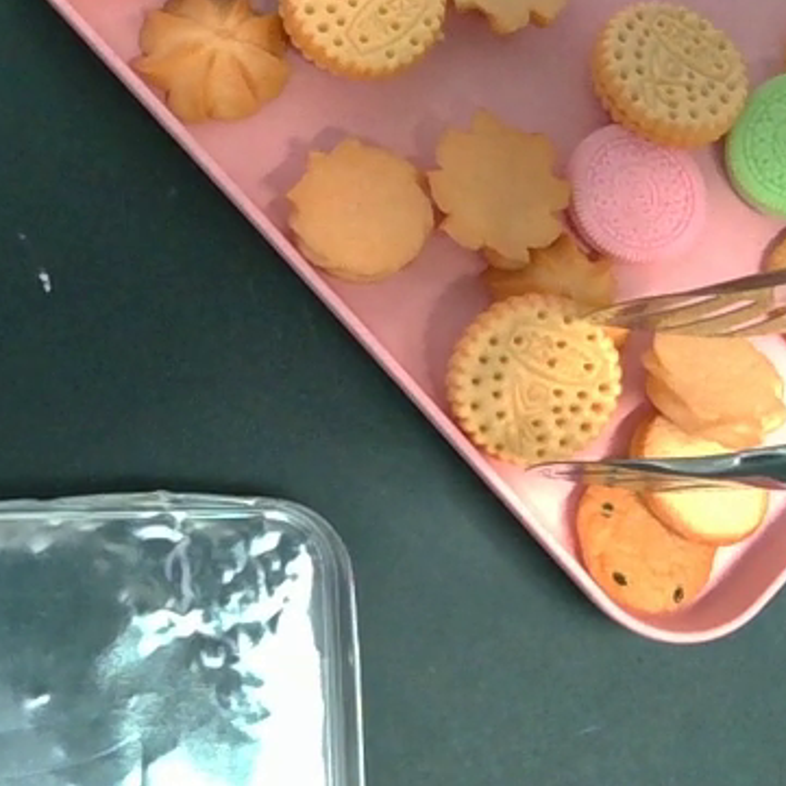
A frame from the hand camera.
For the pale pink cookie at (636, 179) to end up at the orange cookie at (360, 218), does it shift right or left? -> left
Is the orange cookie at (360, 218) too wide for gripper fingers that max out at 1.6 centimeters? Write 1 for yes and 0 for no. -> 1
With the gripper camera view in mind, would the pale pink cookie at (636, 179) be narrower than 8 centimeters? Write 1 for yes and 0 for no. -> 1
